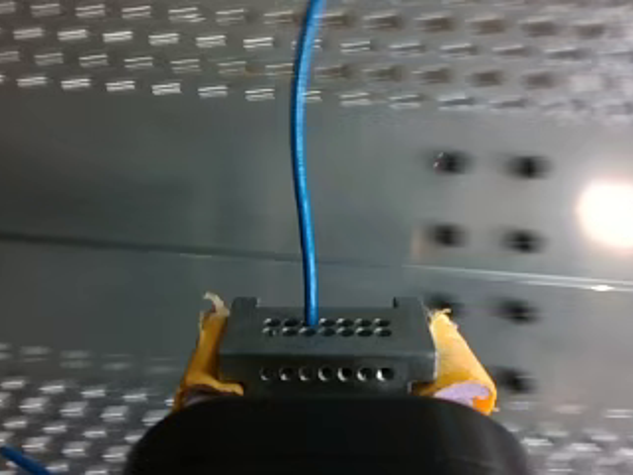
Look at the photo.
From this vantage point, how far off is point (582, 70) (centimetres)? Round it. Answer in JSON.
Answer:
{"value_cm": 24}
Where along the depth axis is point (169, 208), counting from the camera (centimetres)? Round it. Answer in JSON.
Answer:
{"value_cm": 26}
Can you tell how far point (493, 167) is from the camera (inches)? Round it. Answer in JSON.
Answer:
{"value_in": 10}
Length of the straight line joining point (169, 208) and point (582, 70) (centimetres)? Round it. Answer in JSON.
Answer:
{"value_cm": 18}
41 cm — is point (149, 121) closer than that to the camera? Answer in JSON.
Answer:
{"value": true}
